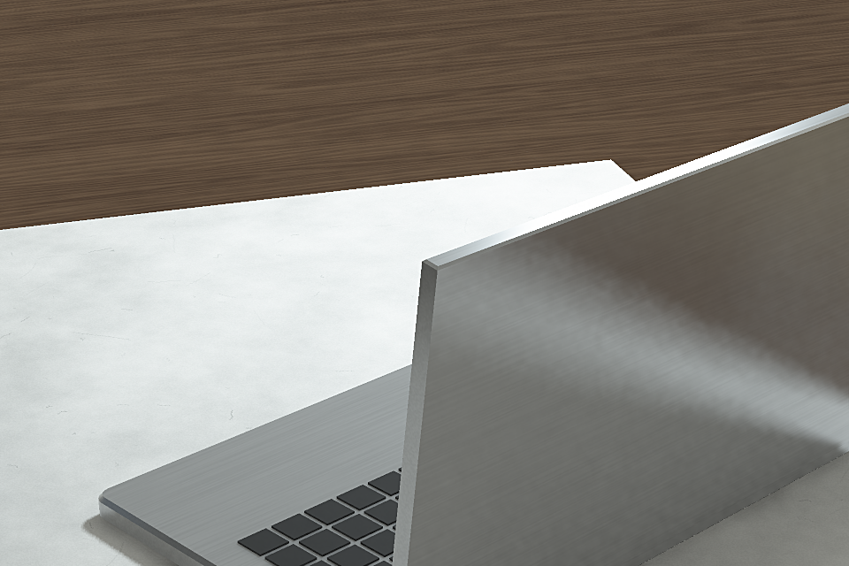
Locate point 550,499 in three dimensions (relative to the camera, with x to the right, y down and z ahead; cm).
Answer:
(5.1, 8.7, 82.4)

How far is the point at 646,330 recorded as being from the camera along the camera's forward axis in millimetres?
821

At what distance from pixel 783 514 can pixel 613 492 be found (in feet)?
0.399

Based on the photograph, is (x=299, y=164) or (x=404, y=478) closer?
(x=404, y=478)

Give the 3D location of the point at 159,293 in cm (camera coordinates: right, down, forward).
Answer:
(-15.3, 0.6, 118.4)

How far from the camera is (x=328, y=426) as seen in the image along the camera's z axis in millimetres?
1000

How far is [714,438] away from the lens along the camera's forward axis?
895mm

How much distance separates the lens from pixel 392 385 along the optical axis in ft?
3.418

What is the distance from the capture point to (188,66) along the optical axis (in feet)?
14.600

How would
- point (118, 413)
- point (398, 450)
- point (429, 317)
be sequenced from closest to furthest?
point (429, 317) → point (398, 450) → point (118, 413)

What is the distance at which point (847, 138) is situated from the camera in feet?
2.842

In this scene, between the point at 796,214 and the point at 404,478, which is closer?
the point at 404,478

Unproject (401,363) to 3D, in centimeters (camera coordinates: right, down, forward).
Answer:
(-1.2, 4.3, 109.4)

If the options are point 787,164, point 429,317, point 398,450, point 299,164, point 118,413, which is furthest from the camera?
point 299,164

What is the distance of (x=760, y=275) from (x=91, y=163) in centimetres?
313.1

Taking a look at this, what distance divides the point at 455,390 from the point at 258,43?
391.6cm

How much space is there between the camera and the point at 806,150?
0.848 metres

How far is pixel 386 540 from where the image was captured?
2.943ft

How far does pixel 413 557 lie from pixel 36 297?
470mm

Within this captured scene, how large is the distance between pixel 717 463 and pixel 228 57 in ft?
12.099

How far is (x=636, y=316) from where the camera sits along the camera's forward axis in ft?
2.662

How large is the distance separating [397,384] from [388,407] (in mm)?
26
